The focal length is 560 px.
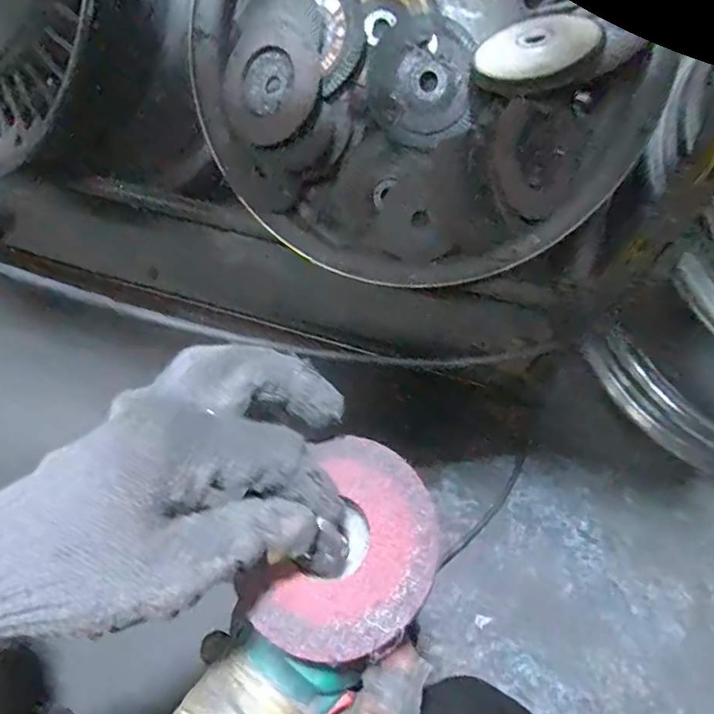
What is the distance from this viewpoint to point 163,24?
47.4 centimetres

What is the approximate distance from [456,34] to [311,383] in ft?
1.065

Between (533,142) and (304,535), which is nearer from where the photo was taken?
(304,535)

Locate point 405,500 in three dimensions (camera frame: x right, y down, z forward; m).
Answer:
(0.022, 0.064, 0.249)

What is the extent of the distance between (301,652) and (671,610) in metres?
0.522

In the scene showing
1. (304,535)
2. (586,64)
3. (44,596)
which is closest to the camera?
(44,596)

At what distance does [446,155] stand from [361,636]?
1.201ft

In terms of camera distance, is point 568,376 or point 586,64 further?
point 568,376

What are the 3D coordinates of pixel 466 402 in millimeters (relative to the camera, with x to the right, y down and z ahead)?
(131, 54, 665)

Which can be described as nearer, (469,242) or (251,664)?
(251,664)

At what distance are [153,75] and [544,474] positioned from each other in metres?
0.572

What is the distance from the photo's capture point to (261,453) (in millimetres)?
214

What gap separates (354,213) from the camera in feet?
1.572

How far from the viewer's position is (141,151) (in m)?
0.551

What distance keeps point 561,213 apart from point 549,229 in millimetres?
15

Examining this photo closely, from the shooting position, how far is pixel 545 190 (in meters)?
0.440

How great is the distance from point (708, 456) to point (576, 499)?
144 millimetres

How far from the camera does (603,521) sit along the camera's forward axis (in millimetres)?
621

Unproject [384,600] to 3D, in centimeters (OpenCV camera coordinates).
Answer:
(1.1, 10.1, 23.1)

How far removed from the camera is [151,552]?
186mm

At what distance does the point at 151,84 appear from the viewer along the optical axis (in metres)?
0.510

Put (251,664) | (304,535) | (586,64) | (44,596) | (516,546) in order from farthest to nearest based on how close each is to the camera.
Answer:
(516,546)
(586,64)
(251,664)
(304,535)
(44,596)

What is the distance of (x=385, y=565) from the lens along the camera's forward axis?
238 millimetres
